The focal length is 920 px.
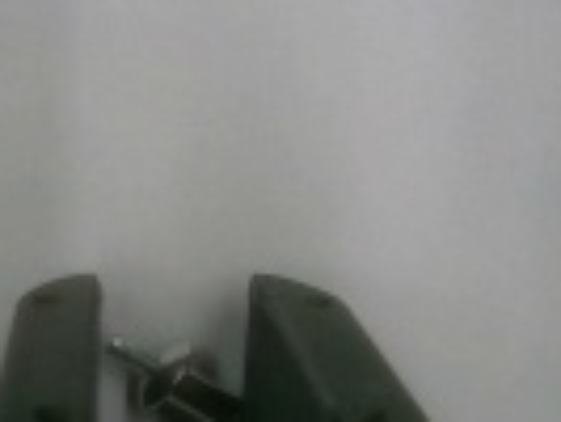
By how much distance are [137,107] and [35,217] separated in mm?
18

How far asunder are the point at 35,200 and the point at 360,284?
41 mm

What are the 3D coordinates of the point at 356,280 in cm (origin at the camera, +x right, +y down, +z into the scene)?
(0.9, 0.9, 11.5)

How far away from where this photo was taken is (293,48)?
0.115 meters

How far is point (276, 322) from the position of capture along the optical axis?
0.084 metres

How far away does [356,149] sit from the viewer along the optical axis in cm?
11.6

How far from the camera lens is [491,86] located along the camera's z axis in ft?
0.390

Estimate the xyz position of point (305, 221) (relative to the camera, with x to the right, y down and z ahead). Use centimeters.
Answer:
(0.3, 0.1, 11.4)

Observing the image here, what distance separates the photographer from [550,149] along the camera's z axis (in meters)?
0.120

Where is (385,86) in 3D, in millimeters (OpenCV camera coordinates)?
(12, -15, 117)

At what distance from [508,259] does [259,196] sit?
0.102ft

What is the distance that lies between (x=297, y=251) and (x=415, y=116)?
0.022 metres

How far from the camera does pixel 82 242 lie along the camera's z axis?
0.109 m

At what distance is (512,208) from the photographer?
0.119m

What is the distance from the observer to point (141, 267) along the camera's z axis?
0.110m

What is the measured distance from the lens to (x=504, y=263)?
0.118m

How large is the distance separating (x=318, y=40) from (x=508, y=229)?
0.106ft
